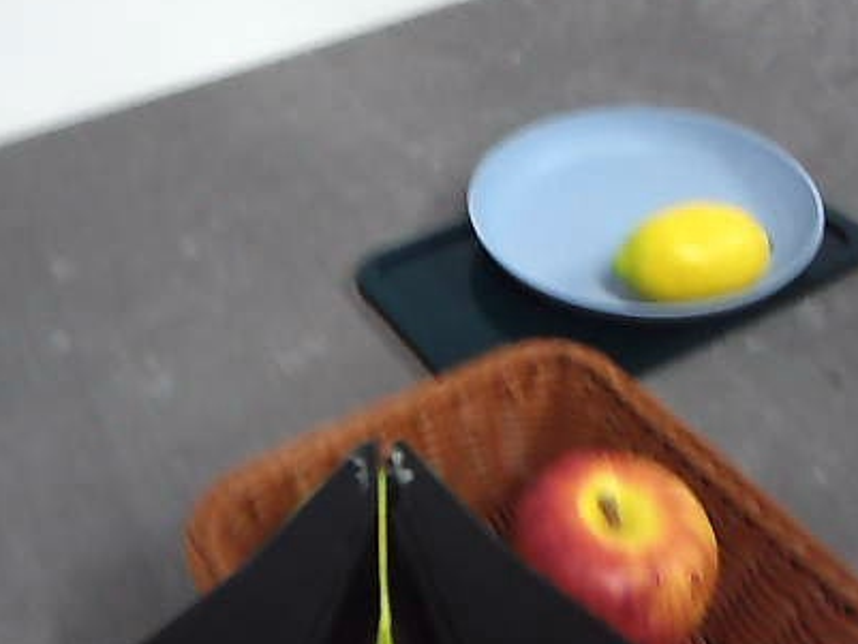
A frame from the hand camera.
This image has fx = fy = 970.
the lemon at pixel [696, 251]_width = 2.9 inches
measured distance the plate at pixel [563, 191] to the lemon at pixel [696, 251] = 5.5 inches
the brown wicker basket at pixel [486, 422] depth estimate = 16.9 inches
